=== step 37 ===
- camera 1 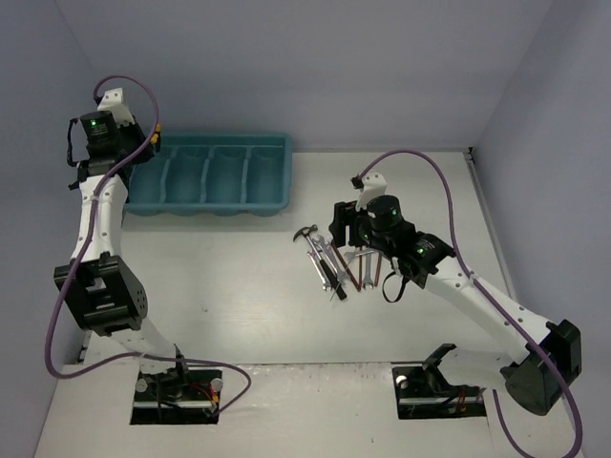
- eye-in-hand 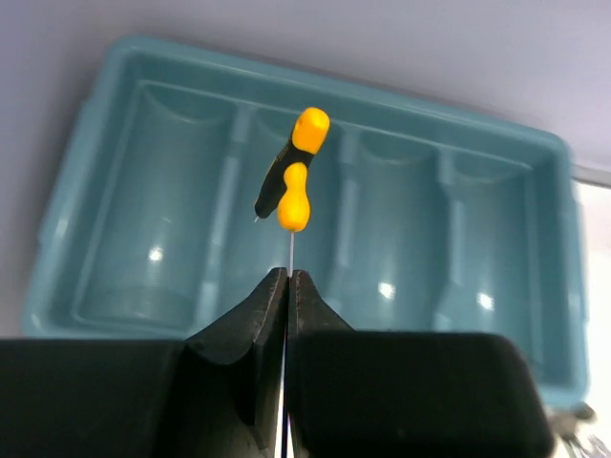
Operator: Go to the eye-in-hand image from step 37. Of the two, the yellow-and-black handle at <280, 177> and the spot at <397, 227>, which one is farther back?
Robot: spot at <397, 227>
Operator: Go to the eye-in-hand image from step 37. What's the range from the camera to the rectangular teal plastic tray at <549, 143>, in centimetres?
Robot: 42.6
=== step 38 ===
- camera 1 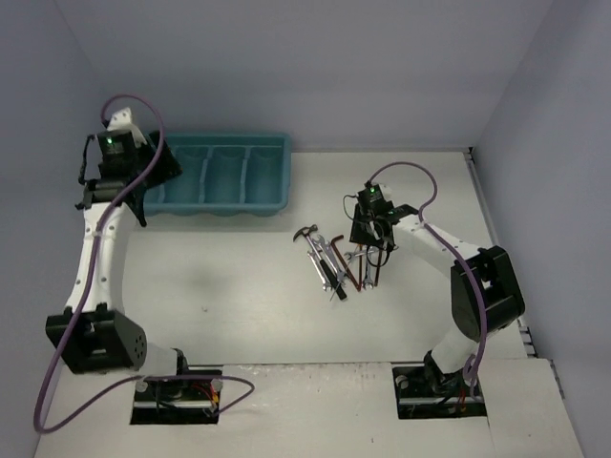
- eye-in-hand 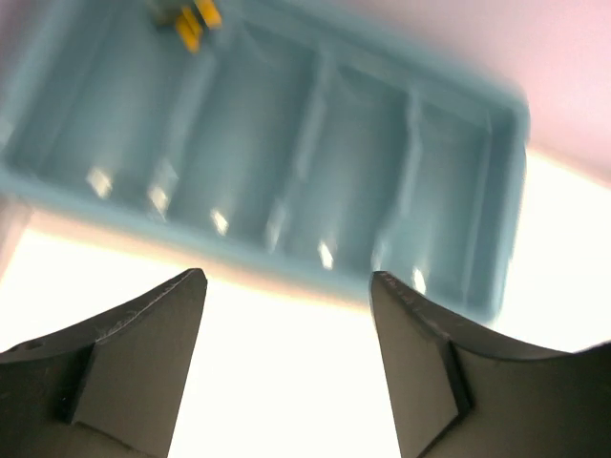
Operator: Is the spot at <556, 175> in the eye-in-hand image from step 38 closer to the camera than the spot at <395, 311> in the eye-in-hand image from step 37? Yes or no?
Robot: no
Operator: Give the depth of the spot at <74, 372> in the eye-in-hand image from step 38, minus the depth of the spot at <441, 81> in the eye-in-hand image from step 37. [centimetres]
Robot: -34.2
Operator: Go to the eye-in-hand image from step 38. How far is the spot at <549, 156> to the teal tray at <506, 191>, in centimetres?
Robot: 21.8
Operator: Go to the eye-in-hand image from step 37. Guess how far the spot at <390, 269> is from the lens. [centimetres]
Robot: 42.0
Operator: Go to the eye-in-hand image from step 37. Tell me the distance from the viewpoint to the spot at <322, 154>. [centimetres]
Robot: 42.9
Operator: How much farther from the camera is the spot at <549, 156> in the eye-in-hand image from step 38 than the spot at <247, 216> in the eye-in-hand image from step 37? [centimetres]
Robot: 16.7
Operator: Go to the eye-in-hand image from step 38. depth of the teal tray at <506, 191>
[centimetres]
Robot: 42.3
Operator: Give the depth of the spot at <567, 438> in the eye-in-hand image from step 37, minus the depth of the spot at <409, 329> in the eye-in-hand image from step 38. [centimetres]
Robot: 32.6
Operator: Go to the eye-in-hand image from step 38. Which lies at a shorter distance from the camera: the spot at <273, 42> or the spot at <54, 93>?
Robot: spot at <54, 93>
